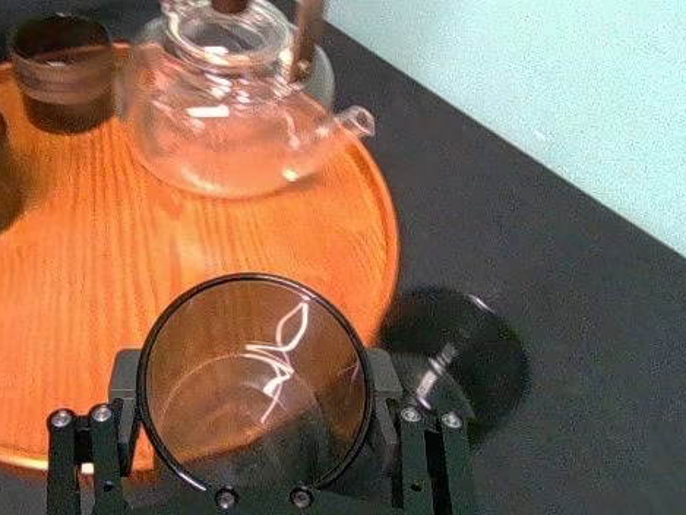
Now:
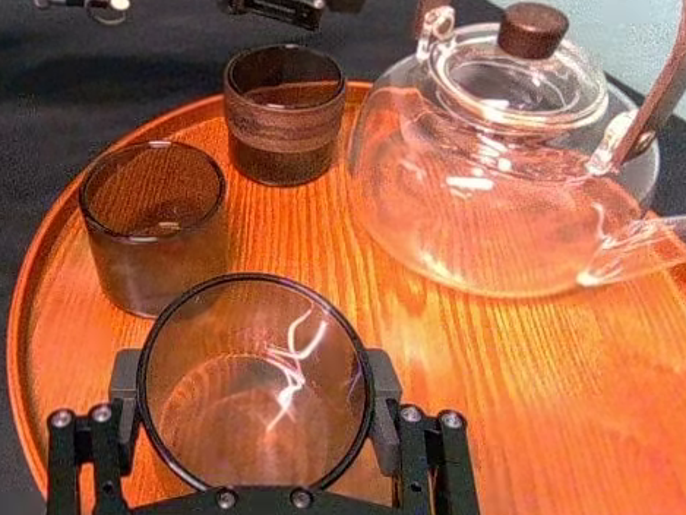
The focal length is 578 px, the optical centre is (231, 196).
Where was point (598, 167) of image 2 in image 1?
[283, 90]
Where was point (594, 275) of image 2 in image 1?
[294, 171]
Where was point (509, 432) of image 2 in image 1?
hidden
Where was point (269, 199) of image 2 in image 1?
[61, 145]
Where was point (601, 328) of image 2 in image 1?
[311, 212]
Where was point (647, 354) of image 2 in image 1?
[339, 225]
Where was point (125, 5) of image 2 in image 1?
out of view
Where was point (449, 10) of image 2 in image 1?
out of view
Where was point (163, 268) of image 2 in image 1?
out of view
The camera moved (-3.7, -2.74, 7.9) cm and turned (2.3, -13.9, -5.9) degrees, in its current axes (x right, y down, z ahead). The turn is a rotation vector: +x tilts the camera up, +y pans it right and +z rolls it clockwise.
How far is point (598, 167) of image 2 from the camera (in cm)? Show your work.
Same point in image 1: (283, 90)
Lens distortion: small
With the camera's turn undone = (283, 90) rotated by (-2.3, 13.9, 5.9) degrees = (440, 122)
Shift in x = 440 - 598 = -158 px
Pixels from centre = 440 - 231 = 209 px
Depth = (focal length * move right - pixels from centre * move ahead) / shift = (578 * (-3.7) - 209 * 7.9) / (-158) = (-2138.6 - 1651.1) / (-158) = -3789.7 / (-158) = 24.0 cm
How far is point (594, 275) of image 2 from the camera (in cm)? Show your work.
Same point in image 1: (294, 171)
Lens distortion: small
With the camera's turn undone = (294, 171) rotated by (-2.3, 13.9, 5.9) degrees = (444, 208)
Shift in x = 444 - 594 = -150 px
Pixels from centre = 444 - 231 = 213 px
Depth = (focal length * move right - pixels from centre * move ahead) / shift = (578 * (-3.7) - 213 * 7.9) / (-150) = (-2138.6 - 1682.7) / (-150) = -3821.3 / (-150) = 25.5 cm
